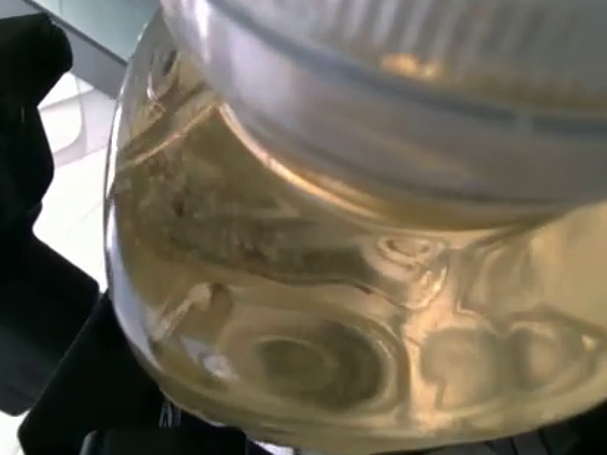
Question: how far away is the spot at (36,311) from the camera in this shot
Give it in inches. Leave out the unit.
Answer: 7.4

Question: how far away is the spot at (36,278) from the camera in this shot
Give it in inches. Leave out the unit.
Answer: 7.4

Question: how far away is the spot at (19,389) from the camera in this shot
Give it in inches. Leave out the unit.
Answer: 8.2

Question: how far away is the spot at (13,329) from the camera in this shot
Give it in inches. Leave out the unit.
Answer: 7.4

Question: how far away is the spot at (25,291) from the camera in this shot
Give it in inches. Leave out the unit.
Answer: 7.2

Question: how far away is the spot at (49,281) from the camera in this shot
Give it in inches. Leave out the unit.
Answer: 7.6

